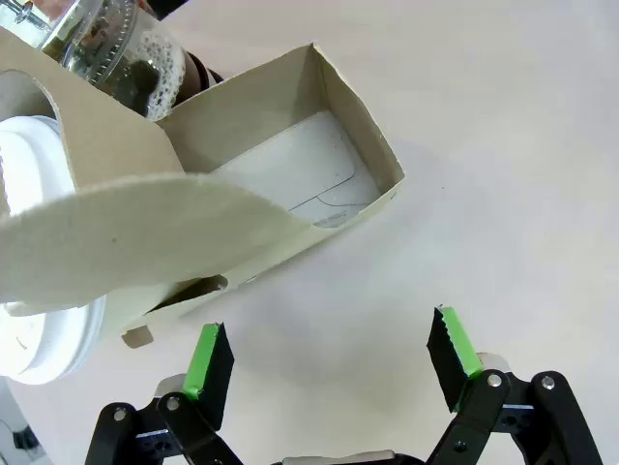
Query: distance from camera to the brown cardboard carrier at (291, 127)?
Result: 249 mm.
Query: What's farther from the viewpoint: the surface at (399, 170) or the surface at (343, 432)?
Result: The surface at (343, 432).
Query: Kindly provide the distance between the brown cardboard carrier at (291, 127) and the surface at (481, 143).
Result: 140 mm.
